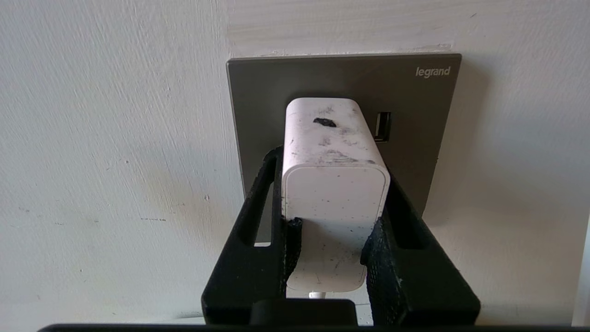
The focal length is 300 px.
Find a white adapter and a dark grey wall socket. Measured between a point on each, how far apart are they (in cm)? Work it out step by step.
White adapter: at (334, 183), depth: about 8.9 cm
Dark grey wall socket: at (400, 85), depth: about 12.7 cm
Difference across the image: about 5.1 cm
Depth difference = 12.7 - 8.9 = 3.8 cm
Total distance = sqrt(difference across the image^2 + depth difference^2) = sqrt(5.1^2 + 3.8^2) = 6.4 cm
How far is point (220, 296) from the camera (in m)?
0.067
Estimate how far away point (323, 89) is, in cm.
12.6
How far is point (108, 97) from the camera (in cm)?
13.1
